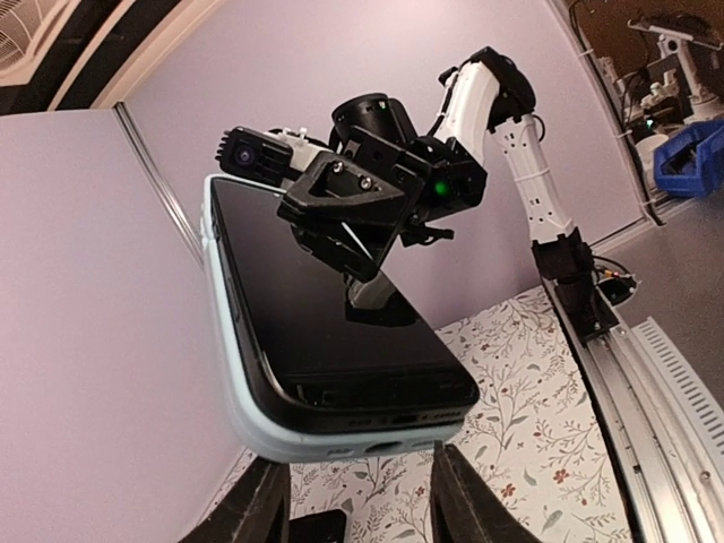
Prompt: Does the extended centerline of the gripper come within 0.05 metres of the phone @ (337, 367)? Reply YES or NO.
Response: YES

